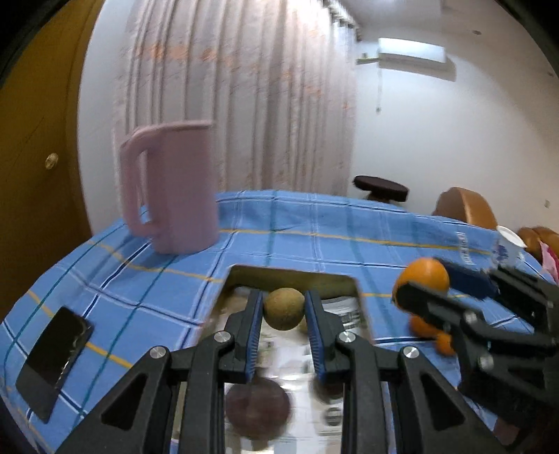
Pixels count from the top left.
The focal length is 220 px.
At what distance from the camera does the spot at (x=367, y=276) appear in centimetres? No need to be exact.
31 centimeters

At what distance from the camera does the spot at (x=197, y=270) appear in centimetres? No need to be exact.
30 centimeters

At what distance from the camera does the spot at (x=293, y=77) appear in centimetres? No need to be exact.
118 centimeters

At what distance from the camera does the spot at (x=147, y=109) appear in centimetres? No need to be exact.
60 centimeters

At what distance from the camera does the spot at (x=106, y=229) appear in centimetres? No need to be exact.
32 centimeters

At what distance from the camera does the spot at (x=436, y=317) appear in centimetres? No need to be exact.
8 centimeters

